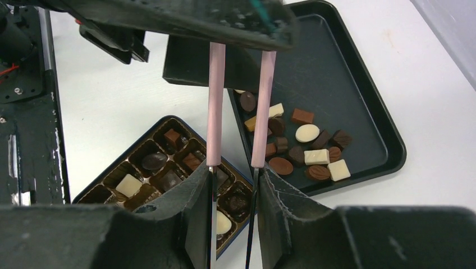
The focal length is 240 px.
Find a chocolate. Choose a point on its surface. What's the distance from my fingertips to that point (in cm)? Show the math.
Where the fingertips would meet: at (234, 162), depth ≈ 15.0 cm
Chocolate: at (317, 145), depth ≈ 37.1 cm
Ahead = object depth - fingertip depth = 37.1 - 15.0 = 22.1 cm
Right of the fingertips ≈ 12.6 cm
Down from the fingertips ≈ -0.1 cm
Total distance = √(ahead² + right² + down²) = √(22.1² + 12.6² + (-0.1)²) = 25.4 cm
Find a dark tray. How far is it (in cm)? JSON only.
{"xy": [323, 85], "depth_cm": 42.7}
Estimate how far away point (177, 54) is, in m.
0.18
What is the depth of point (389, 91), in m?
0.43
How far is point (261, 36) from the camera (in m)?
0.09
